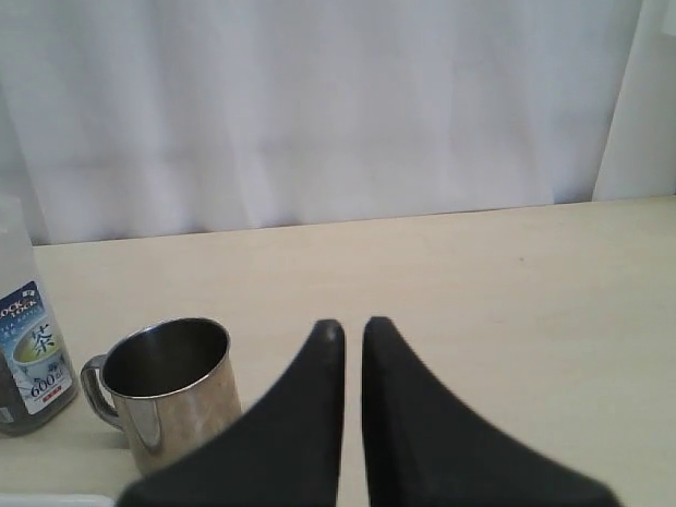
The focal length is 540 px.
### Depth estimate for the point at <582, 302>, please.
Maybe 50.7 cm.

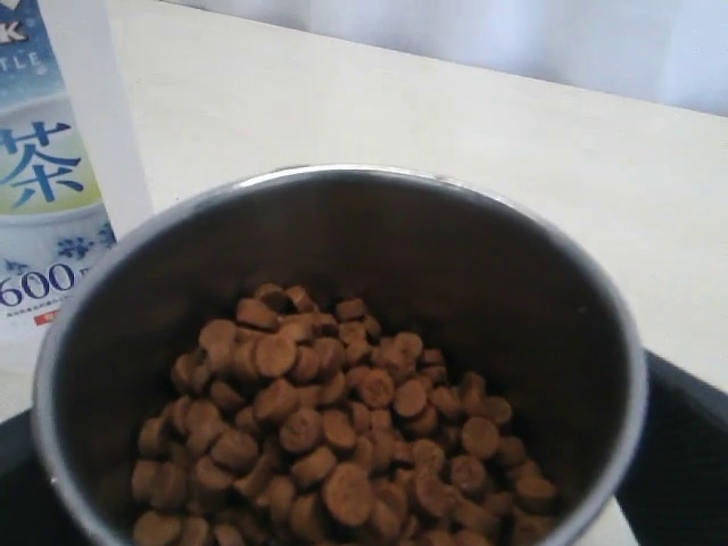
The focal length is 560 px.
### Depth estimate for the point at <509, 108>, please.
Maybe 34.9 cm.

